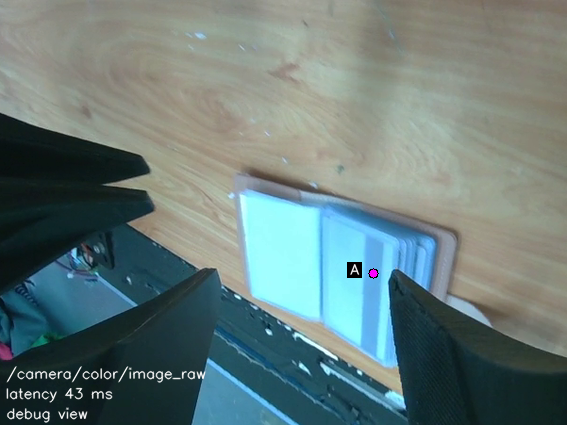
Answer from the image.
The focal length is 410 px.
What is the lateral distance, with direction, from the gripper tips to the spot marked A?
3.9 cm to the right

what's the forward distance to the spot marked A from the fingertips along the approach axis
5.1 cm

